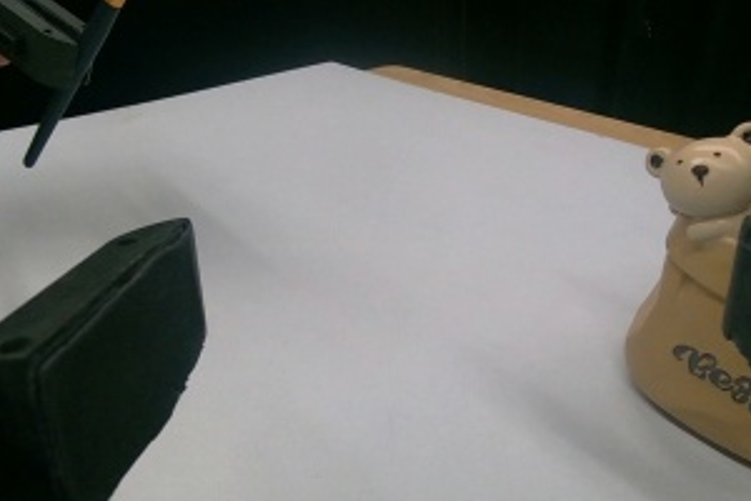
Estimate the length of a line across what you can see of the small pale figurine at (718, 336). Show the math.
True size ≈ 10.5 cm
Opposite edges: (676, 152), (746, 459)
Size in the image = √((746 − 676)² + (459 − 152)²) = 315 px
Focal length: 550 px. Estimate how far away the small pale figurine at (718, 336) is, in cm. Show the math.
Depth = focal length × true size ÷ size in the image = 550 × 10.5 ÷ 315 = 18.3 cm
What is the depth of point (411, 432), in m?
0.198
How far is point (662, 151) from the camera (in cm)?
17.7
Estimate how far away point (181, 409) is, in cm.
21.0
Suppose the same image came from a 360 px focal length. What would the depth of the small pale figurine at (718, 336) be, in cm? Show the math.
Depth = focal length × true size ÷ size in the image = 360 × 10.5 ÷ 315 = 12.0 cm
